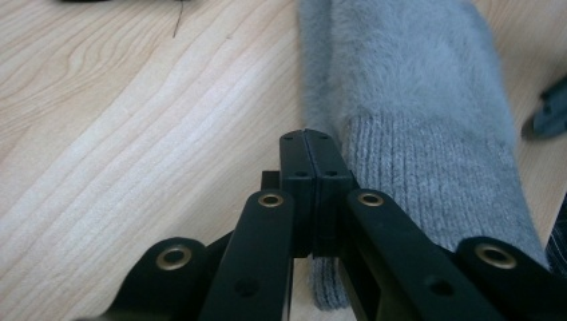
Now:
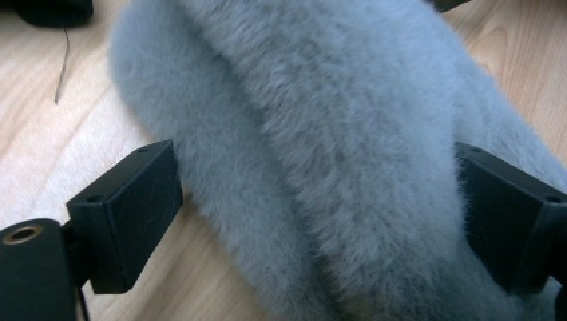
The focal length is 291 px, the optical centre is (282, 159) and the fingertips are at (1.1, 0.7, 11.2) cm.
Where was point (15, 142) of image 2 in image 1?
[152, 56]
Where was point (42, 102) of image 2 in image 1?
[166, 36]
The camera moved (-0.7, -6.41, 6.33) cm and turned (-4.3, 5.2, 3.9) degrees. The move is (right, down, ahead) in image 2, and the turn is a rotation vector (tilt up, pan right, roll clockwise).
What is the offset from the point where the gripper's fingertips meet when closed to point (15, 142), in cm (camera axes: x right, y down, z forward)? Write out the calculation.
Same point in image 1: (152, 56)
Lens distortion: small
With the camera's turn undone = (152, 56) rotated by (4.3, -5.2, -3.9) degrees = (106, 36)
Disparity in y = 36 - 142 = -106 px
Pixels from centre = 36 - 159 = -123 px
Depth = (focal length × move down - pixels from centre × move ahead) / disparity = (291 × (-6.41) - (-123) × 6.33) / (-106) = (-1865.31 - (-778.59)) / (-106) = -1086.72 / (-106) = 10.3 cm
Right of the camera = (x - centre x) × depth / focal length = (15 - 282) × 10.3 / 291 = -9.5 cm
Down from the camera = (y - centre y) × depth / focal length = (142 - 159) × 10.3 / 291 = -0.6 cm
Offset = (right, down, depth) - fingertips = (-9.5, -0.6, 10.3) - (1.1, 0.7, 11.2) = (-10.6, -1.3, -0.9) cm
Between the fingers? no
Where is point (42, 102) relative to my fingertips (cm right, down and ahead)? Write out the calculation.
Same point in image 1: (166, 36)
Lens distortion: small
With the camera's turn undone = (166, 36) rotated by (4.3, -5.2, -3.9) degrees = (120, 13)
Disparity in y = 13 - 102 = -89 px
Pixels from centre = 13 - 159 = -146 px
Depth = (focal length × move down - pixels from centre × move ahead) / disparity = (291 × (-6.41) - (-146) × 6.33) / (-89) = (-1865.31 - (-924.18)) / (-89) = -941.13 / (-89) = 10.6 cm
Right of the camera ≈ -8.9 cm
Down from the camera ≈ -2.1 cm
Offset = (right, down, depth) - fingertips = (-8.9, -2.1, 10.6) - (1.1, 0.7, 11.2) = (-10.0, -2.8, -0.6) cm
Between the fingers? no
